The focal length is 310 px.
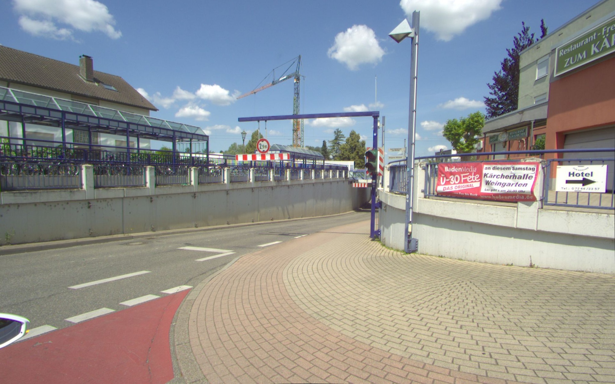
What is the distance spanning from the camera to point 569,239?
16.6 feet

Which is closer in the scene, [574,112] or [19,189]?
[19,189]

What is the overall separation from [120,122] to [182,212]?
492 centimetres

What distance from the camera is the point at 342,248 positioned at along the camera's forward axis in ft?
32.3

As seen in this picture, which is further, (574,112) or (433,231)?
(574,112)

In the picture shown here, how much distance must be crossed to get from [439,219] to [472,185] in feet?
3.54

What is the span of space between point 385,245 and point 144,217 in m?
9.82

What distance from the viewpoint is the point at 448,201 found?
6.83 meters

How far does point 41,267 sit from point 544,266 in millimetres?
10013

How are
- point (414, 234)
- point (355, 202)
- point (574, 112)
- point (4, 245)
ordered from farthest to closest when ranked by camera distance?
point (355, 202), point (574, 112), point (4, 245), point (414, 234)

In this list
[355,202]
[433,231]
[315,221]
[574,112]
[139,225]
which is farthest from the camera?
[355,202]

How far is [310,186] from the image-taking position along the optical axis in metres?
29.2

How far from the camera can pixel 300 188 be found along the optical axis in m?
27.2

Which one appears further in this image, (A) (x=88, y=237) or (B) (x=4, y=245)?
(A) (x=88, y=237)

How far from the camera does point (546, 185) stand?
5380 millimetres

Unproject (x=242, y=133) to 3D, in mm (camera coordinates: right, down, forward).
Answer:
(-5926, -5612, 28371)

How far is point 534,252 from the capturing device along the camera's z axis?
540 centimetres

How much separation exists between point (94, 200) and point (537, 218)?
13.0 metres

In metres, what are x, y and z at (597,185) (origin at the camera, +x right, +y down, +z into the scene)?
(4.45, -0.18, 4.84)

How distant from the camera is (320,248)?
31.8 feet

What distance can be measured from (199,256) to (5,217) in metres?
5.72

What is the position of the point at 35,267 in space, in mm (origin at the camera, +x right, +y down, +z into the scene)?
(-6030, 1480, 6955)

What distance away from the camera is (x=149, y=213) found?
1339 cm
